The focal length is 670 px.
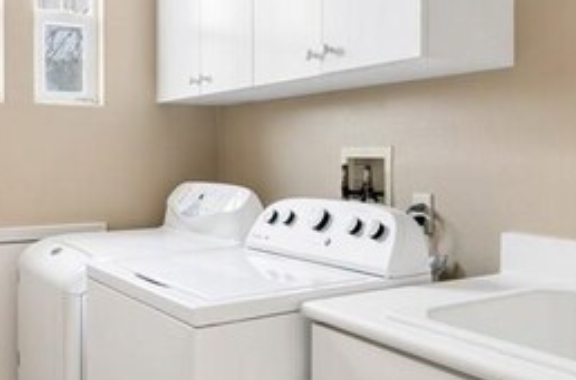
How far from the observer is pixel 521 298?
1.55 metres

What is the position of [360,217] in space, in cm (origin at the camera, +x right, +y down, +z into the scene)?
(20, 8, 188)

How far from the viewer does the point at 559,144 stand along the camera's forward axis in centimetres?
172

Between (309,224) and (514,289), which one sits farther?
(309,224)

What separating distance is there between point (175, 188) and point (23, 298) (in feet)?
2.75

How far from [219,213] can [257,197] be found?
0.20 metres

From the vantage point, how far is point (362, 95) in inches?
90.6

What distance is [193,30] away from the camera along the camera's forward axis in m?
2.63

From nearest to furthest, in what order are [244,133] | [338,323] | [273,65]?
[338,323], [273,65], [244,133]

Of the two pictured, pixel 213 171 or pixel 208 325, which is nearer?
pixel 208 325

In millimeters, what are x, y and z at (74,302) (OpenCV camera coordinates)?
(-652, 342, 2011)

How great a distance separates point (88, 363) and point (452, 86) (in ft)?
4.41

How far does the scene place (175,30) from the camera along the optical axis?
9.16 feet

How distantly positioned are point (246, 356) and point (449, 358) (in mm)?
500

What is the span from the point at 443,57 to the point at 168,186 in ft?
5.67

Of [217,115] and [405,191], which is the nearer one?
[405,191]

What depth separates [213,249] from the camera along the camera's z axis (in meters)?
2.28

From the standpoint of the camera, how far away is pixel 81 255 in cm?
219

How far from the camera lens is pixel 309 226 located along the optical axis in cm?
205

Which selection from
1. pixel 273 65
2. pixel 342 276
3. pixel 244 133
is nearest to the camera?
pixel 342 276

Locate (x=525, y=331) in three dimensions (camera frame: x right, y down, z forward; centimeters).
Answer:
(54, 32, 153)

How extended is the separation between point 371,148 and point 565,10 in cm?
76

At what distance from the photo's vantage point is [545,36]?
5.71 feet
